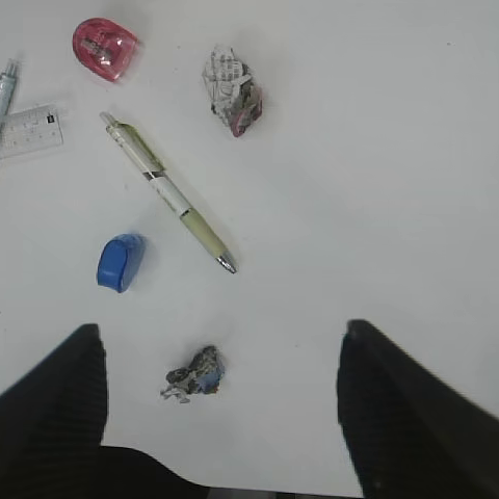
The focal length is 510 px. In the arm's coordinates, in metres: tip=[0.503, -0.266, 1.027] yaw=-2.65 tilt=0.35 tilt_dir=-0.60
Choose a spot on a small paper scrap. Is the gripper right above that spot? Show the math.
Small paper scrap: pixel (235, 96)
Spot straight below the gripper: (270, 227)
Gap right in the picture ≈ -0.024 m
Gap up in the picture ≈ 0.090 m
Picture right, in the arm's axes = (cos(yaw), sin(yaw)) = (cos(-2.65), sin(-2.65)) = (-0.882, -0.472)
Picture up, in the arm's axes = (-sin(yaw), cos(yaw)) = (0.472, -0.882)
Move = gap right · picture right + gap up · picture up = -0.024 · (-0.882, -0.472) + 0.090 · (0.472, -0.882) = (0.064, -0.068) m
Target = tip + move = (0.503, -0.266) + (0.064, -0.068) = (0.567, -0.334) m
Distance to move = √(0.064² + (-0.068)²) = 0.093 m
Lined up (within 0.02 m)? 0.093 ≥ 0.02, so no
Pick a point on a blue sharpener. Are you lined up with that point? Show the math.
Blue sharpener: pixel (122, 255)
Spot straight below the gripper: (270, 227)
Gap right in the picture ≈ -0.096 m
Gap up in the picture ≈ -0.016 m
Picture right, in the arm's axes = (cos(yaw), sin(yaw)) = (cos(-2.65), sin(-2.65)) = (-0.882, -0.472)
Picture up, in the arm's axes = (-sin(yaw), cos(yaw)) = (0.472, -0.882)
Move = gap right · picture right + gap up · picture up = -0.096 · (-0.882, -0.472) + (-0.016) · (0.472, -0.882) = (0.077, 0.059) m
Target = tip + move = (0.503, -0.266) + (0.077, 0.059) = (0.580, -0.207) m
Distance to move = √(0.077² + 0.059²) = 0.097 m
Lined up (within 0.02 m)? 0.097 ≥ 0.02, so no
